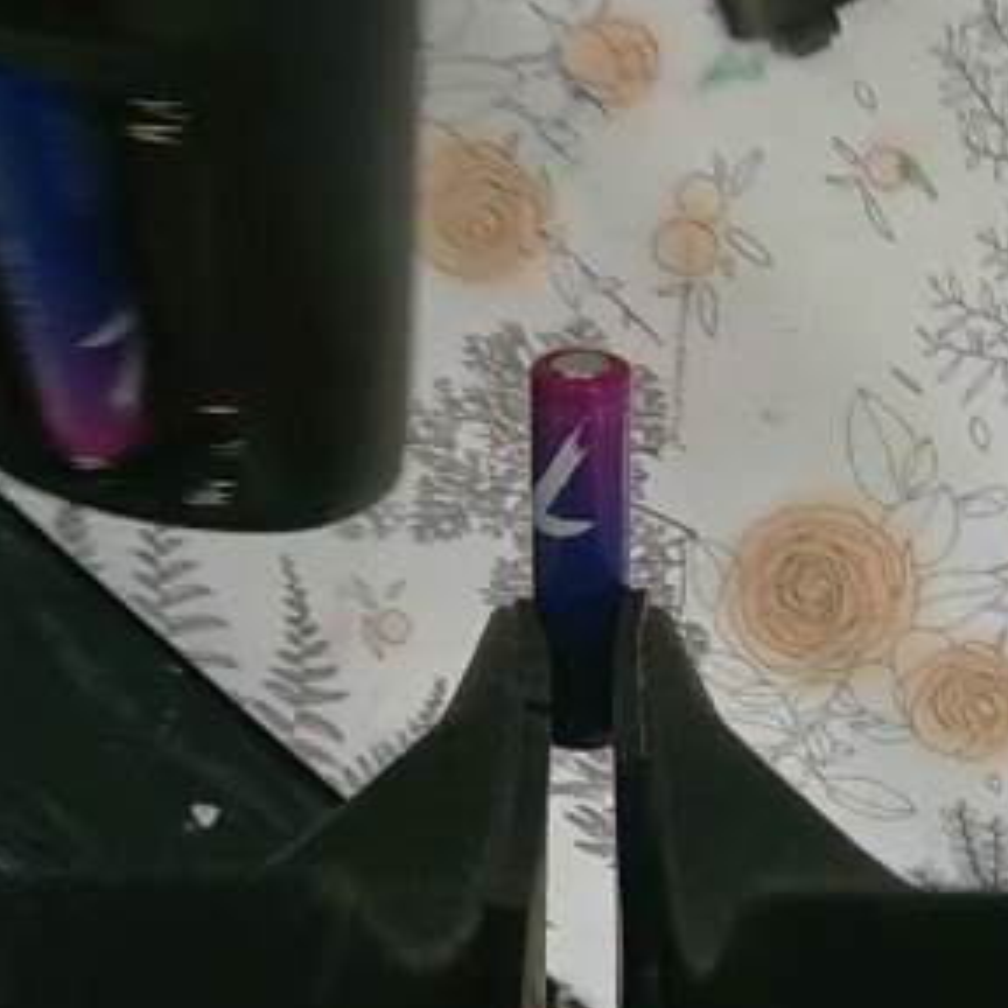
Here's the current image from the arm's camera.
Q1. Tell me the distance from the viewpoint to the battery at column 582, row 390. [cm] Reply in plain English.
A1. The distance from the camera to the battery at column 582, row 390 is 13 cm.

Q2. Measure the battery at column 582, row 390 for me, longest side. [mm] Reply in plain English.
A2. The length of the battery at column 582, row 390 is about 39 mm.

